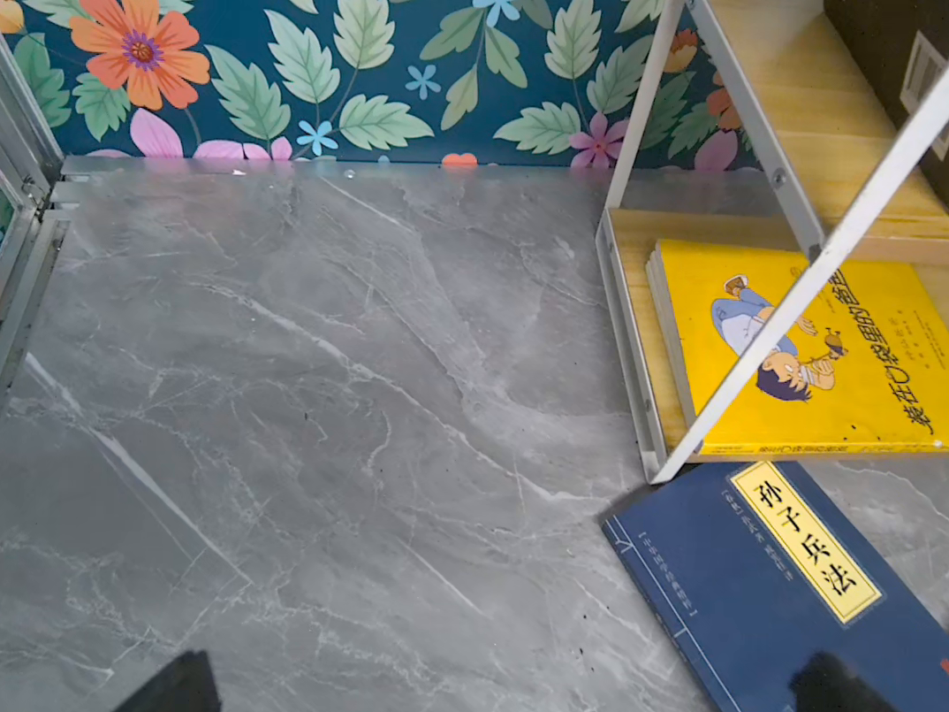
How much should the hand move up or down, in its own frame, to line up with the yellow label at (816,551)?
down: 17.3 centimeters
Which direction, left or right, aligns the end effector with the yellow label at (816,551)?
right
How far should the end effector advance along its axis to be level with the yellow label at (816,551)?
20.0 centimeters
